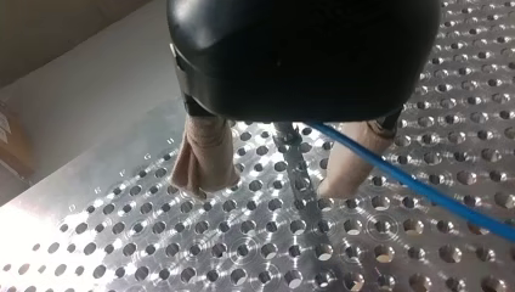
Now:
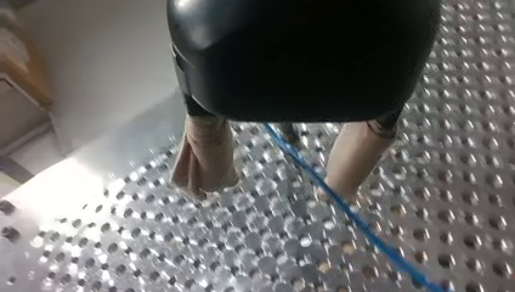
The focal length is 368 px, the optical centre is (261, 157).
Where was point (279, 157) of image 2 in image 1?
[279, 161]
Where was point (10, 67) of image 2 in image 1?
out of view
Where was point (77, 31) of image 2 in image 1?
[60, 101]
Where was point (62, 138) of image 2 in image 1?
hidden
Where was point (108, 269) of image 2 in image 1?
out of view
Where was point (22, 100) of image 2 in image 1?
[0, 170]
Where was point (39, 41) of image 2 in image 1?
[22, 114]
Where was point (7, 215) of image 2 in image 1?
out of view
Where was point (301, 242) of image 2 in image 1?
[318, 256]
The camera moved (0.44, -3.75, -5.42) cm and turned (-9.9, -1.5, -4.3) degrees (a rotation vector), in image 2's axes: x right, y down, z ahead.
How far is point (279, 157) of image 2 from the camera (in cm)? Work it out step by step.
In image 1: (279, 161)
Lens distortion: small
Corrected for the turn = (279, 161) rotated by (9.9, 1.5, 4.3) degrees = (291, 99)
Parallax in y = 99 - 157 = -58 px
Pixels from centre = 99 - 157 = -58 px
Depth = (focal length * move down - pixels from centre * move ahead) / parallax = (368 * (-3.75) - (-58) * (-5.42)) / (-58) = (-1380 - 314.36) / (-58) = -1694.36 / (-58) = 29.2 cm
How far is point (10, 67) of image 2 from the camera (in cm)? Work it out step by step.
In image 1: out of view, so can't triangulate
Depth: about 127.2 cm
